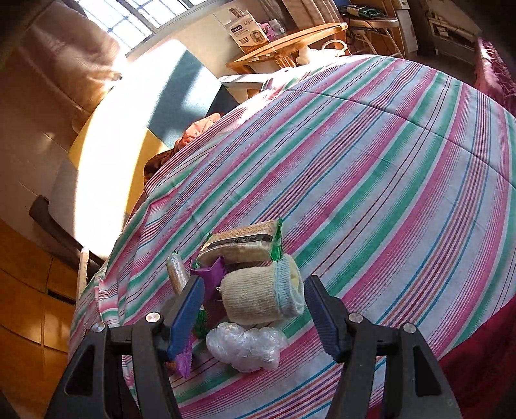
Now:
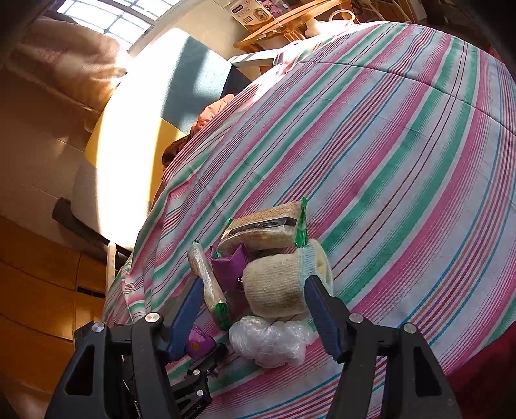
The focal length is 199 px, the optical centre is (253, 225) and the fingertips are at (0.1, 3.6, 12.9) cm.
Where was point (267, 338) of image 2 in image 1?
[244, 342]
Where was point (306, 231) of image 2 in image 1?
[281, 247]
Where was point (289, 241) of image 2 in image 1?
[265, 255]
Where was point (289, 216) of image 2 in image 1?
[266, 233]
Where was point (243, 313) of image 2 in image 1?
[219, 321]
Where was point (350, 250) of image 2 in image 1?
[320, 265]
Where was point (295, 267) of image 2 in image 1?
[271, 277]
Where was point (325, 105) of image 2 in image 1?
[307, 134]
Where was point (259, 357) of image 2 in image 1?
[236, 361]
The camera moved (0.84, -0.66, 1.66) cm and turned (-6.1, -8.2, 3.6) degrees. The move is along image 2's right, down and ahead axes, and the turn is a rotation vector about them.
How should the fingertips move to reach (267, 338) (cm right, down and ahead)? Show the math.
Same point in image 1: (244, 342)
Lens distortion: too large to triangulate
Depth ≈ 13.3 cm
Right of the camera ≈ 1.0 cm
Down from the camera ≈ 8.6 cm
Offset = (right, down, depth) − fingertips = (1.0, 8.6, 13.3) − (0.1, 3.6, 12.9) = (0.9, 5.0, 0.4) cm
Is that point where the fingertips would close? no
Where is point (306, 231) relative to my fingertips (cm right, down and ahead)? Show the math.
Same point in image 1: (281, 247)
Lens distortion: small
Without the rotation = (281, 247) rotated by (6.1, 8.2, -3.6) degrees = (311, 223)
Shift in y = 223 − 231 = -8 px, too small to triangulate
Depth ≈ 16.2 cm
Right of the camera = (x − centre x) × depth / focal length = (306 − 253) × 16.2 / 199 = 4.3 cm
Down from the camera = (y − centre y) × depth / focal length = (231 − 225) × 16.2 / 199 = 0.5 cm
Offset = (right, down, depth) − fingertips = (4.3, 0.5, 16.2) − (0.1, 3.6, 12.9) = (4.2, -3.1, 3.3) cm
Is that point where the fingertips would close? no
